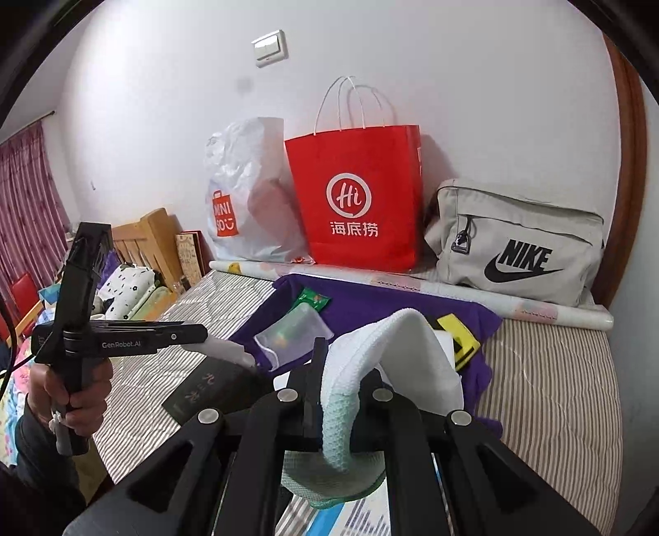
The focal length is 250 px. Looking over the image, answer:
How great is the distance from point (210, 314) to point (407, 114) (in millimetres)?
564

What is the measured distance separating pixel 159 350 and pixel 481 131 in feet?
2.484

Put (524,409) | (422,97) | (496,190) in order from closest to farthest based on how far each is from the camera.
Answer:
1. (524,409)
2. (496,190)
3. (422,97)

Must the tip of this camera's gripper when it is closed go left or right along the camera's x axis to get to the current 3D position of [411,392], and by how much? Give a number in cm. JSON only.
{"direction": "right", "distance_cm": 4.3}

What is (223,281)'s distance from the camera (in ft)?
1.861

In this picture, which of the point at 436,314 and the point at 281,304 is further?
the point at 281,304

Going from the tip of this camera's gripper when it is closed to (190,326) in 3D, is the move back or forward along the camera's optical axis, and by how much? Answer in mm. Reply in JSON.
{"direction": "forward", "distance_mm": 84}

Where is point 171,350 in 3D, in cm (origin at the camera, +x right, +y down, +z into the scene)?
(-31.2, 13.3, 40.0)

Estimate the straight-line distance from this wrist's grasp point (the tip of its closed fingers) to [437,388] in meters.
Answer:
0.065

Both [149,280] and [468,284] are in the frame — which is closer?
[468,284]

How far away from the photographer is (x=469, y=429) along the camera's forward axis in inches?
2.41

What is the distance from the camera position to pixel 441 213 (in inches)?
15.73

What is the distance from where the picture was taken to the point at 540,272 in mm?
306

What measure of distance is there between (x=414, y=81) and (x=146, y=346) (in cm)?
56.3

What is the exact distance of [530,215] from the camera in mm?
308

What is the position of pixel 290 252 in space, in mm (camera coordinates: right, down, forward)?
(-97, -63, 549)

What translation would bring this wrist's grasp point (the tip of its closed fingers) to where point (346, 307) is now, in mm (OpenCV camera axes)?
(18, 8, 296)

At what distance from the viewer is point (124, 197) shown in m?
1.006

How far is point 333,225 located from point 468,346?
0.330 metres

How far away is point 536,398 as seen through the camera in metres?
0.225

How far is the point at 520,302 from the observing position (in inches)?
12.67

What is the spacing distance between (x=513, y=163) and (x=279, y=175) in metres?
0.481

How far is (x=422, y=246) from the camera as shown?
47.7cm

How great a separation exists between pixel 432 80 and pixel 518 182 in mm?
260

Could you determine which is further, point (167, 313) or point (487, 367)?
point (167, 313)

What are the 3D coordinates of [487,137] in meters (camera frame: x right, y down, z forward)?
(0.290, -0.274, 0.363)

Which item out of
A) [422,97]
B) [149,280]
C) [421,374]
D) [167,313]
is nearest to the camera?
[421,374]
